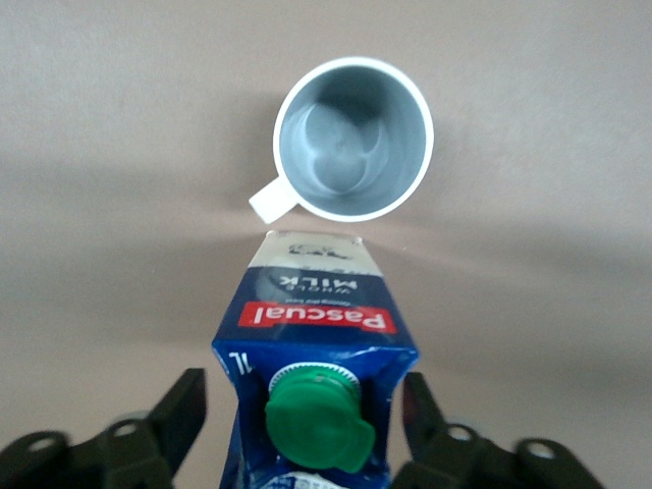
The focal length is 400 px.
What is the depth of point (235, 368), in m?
0.136
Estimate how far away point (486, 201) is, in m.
0.307
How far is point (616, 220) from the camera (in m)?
0.315
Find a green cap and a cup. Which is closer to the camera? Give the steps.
Green cap: at (318, 430), depth: about 13.1 cm
Cup: at (354, 132), depth: about 29.0 cm
Depths: 13.1 < 29.0
Answer: green cap
